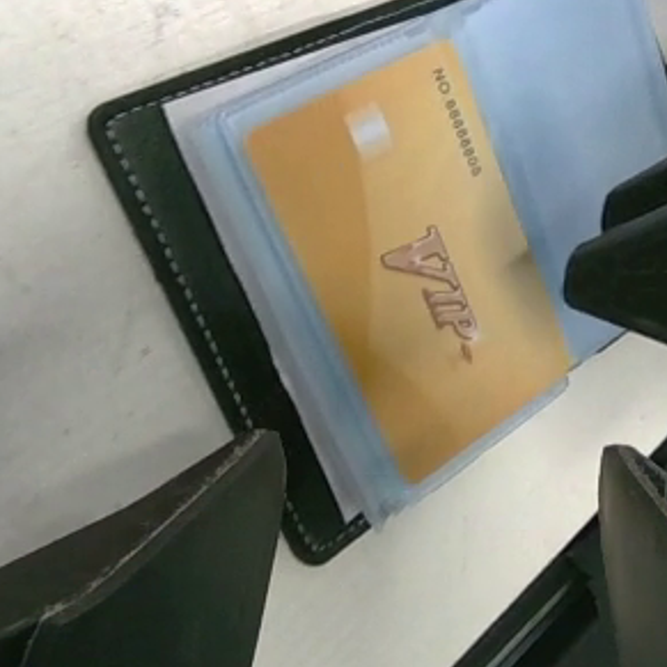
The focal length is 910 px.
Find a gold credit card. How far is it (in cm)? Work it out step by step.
Location: (383, 175)
Edge pixels: (342, 88), (503, 417)
Apparent size = √((503 - 342)² + (417 - 88)²) = 366 px
Real size ≈ 8.4 cm
Depth = focal length · real size / apparent size = 910 · 8.4 / 366 = 20.9 cm
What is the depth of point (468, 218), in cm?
20.6
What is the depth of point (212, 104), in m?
0.171
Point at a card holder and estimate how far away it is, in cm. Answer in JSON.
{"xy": [154, 179], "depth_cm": 16.8}
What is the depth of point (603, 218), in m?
0.215
